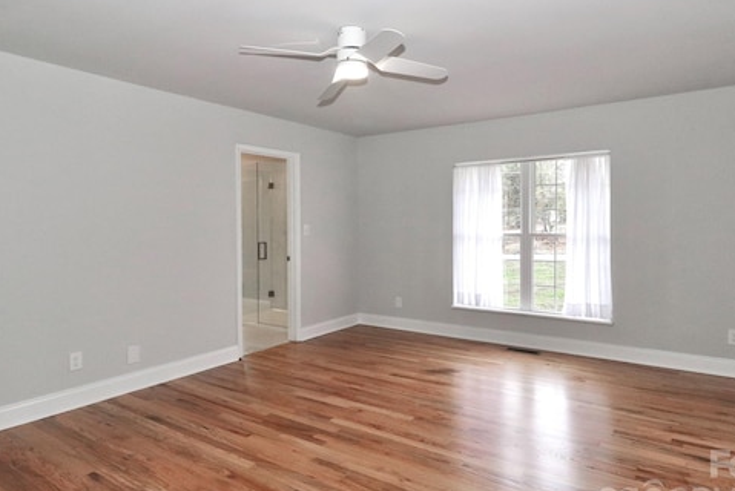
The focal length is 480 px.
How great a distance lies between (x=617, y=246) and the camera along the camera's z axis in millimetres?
4579

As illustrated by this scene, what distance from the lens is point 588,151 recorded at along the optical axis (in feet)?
15.3

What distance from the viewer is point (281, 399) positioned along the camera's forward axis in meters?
3.77

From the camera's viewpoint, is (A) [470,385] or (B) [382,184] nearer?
(A) [470,385]

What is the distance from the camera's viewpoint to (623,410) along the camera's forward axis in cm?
343

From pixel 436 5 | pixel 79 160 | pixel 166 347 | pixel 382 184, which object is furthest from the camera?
pixel 382 184

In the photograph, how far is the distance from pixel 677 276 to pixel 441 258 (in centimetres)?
237

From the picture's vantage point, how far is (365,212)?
6299 millimetres

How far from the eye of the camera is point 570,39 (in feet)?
9.31

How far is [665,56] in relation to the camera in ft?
10.4

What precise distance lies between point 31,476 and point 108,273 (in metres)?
1.51

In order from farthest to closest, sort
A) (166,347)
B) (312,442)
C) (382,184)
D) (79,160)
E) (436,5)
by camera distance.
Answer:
1. (382,184)
2. (166,347)
3. (79,160)
4. (312,442)
5. (436,5)

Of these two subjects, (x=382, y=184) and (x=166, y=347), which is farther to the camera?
(x=382, y=184)

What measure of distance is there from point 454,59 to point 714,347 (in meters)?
3.38

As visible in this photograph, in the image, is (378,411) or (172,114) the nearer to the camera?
(378,411)

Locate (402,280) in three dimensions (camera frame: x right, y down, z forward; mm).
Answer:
(442, 415, 6032)

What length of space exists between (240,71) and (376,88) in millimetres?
1116

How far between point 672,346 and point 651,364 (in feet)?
0.83

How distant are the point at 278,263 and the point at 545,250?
3656 millimetres

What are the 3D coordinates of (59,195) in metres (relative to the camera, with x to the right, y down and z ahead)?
(-2.21, -0.37, 3.51)

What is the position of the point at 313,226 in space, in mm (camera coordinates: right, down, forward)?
(-626, -236, 5707)

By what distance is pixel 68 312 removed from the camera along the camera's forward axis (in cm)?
361

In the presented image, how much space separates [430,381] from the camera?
4125mm
